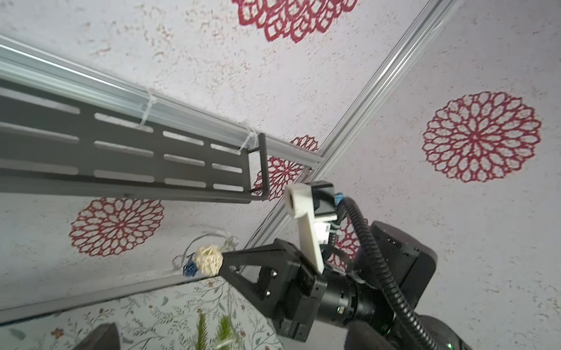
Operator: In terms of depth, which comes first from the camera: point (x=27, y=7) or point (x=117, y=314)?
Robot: Point (x=27, y=7).
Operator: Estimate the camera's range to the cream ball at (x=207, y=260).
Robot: ~9.8 inches.
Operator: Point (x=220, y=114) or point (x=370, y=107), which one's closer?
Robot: Point (x=220, y=114).
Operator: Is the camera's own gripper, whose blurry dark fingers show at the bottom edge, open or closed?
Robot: It looks open, with its two fingers well apart.
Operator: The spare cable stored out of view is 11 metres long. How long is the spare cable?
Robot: The spare cable is 11 metres long.
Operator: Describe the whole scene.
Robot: A black robot arm with a ribbed cable reaches in from the lower right, with a small cream ball at the tip of its gripper. A dark slotted metal tray or rail runs along a metal frame on the left. The pale textured backdrop has round red lacy patterns, and a leafy floral print shows at the bottom.
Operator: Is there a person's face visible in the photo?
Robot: No, there isn't.
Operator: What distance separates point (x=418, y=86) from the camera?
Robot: ~25.7 inches.
